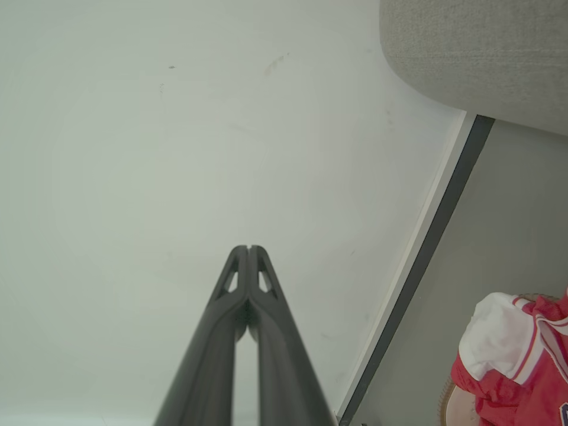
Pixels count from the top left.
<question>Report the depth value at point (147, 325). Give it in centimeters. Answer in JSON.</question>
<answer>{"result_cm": 66.6}</answer>
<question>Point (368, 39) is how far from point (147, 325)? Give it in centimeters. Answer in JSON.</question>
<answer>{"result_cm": 75.9}</answer>
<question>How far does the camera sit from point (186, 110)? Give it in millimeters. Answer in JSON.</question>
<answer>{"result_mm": 494}</answer>
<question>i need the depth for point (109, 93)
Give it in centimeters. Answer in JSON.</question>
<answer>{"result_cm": 46.3}</answer>
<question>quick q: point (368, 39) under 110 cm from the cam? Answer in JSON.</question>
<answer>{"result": true}</answer>
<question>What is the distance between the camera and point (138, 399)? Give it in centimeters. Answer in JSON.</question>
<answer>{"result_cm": 77.3}</answer>
